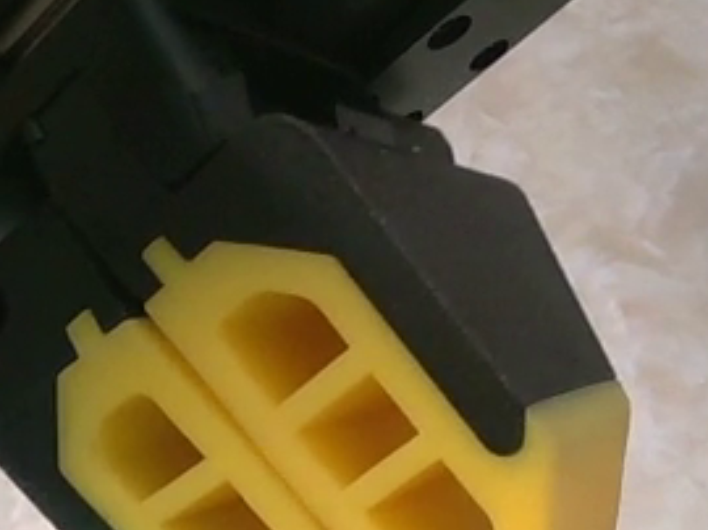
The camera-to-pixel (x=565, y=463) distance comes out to 0.097 meters.
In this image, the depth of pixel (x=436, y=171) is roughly 0.115 meters.
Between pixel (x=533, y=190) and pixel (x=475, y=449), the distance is 0.441 meters.
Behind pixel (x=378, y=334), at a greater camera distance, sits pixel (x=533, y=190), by 0.429 meters.
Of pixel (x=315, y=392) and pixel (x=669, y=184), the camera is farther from pixel (x=669, y=184).
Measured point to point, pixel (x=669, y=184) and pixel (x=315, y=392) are 0.441 meters apart.
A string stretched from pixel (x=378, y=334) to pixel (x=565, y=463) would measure 0.022 meters.
